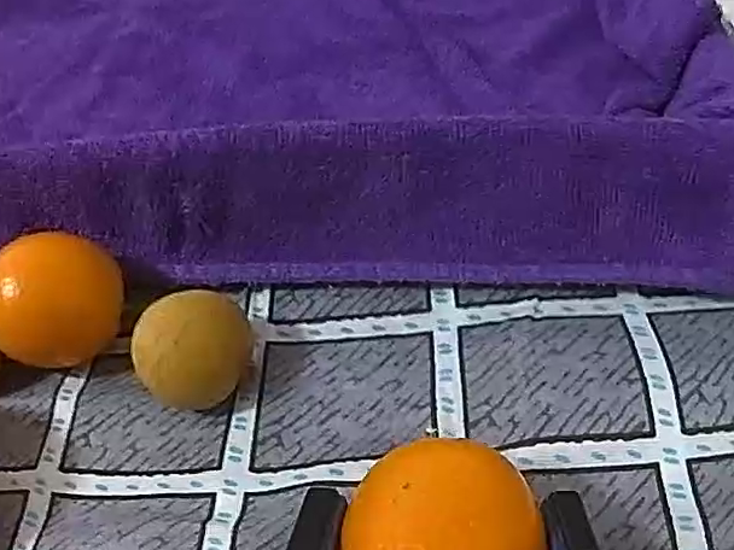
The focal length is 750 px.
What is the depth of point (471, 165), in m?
0.152
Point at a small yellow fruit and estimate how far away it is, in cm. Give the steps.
Location: (190, 343)
Edge pixels: (191, 290), (191, 409)
Size in the image = 409 - 290 = 119 px
True size: about 2.4 cm
Depth = focal length * true size / size in the image = 750 * 2.4 / 119 = 15.1 cm
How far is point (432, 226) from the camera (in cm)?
16.0
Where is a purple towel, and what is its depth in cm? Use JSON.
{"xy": [425, 76], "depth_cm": 22.2}
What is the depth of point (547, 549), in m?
0.106
